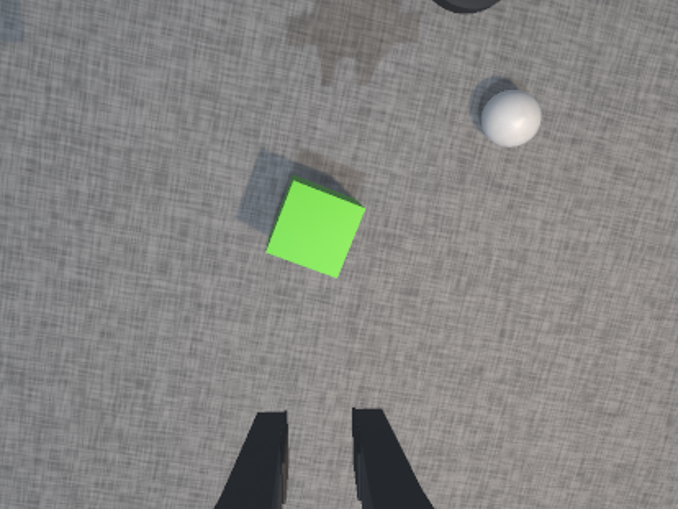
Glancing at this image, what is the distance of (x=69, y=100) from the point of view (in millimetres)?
380

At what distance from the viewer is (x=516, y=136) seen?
0.385 metres

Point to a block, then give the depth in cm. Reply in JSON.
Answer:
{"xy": [315, 226], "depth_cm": 36.7}

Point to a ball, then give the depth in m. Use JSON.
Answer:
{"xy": [511, 118], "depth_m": 0.377}

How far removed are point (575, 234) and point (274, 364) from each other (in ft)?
1.011

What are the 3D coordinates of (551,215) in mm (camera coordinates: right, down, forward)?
(197, -38, 449)

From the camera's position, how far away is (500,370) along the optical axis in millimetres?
482

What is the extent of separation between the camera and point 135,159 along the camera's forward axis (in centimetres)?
39.7

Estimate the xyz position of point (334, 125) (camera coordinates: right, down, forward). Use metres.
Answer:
(-0.004, -0.113, 0.408)

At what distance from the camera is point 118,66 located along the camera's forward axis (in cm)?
37.8

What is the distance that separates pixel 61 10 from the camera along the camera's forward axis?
1.191 ft

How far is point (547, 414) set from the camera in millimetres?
500

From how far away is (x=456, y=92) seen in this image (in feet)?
1.351
